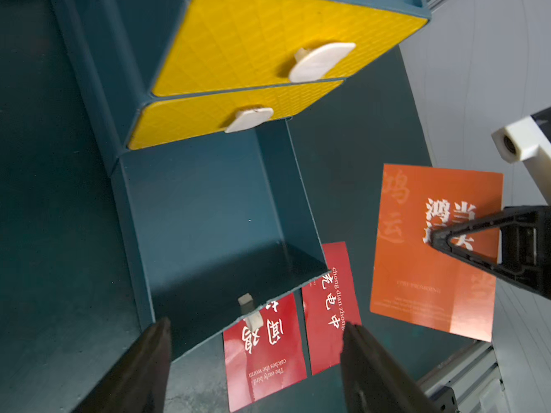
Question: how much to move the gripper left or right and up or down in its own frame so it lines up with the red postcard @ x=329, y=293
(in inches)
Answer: Right by 3.7 inches and down by 7.8 inches

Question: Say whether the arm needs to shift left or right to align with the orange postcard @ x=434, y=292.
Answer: Right

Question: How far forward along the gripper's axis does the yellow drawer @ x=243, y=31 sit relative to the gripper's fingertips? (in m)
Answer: 0.072 metres

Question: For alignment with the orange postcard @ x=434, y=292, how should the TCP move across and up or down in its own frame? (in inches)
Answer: Right by 6.4 inches and down by 4.4 inches

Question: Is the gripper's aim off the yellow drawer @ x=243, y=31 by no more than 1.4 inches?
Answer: No

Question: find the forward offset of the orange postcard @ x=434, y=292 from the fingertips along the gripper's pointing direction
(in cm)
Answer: 12.5 centimetres

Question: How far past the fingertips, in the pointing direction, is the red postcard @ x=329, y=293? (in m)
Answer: 0.204 metres

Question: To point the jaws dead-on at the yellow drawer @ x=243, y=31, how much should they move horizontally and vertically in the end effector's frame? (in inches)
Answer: Left by 0.2 inches and up by 3.5 inches

